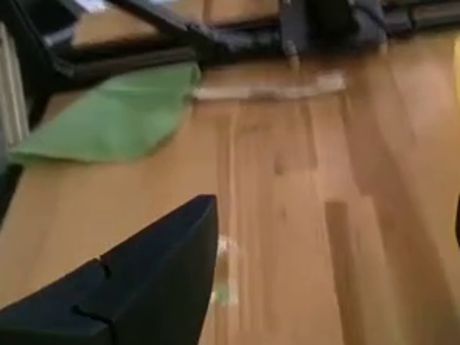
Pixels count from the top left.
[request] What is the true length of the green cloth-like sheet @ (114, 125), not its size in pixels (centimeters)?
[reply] About 18.2 cm
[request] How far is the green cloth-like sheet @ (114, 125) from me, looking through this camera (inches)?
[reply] About 21.9 in
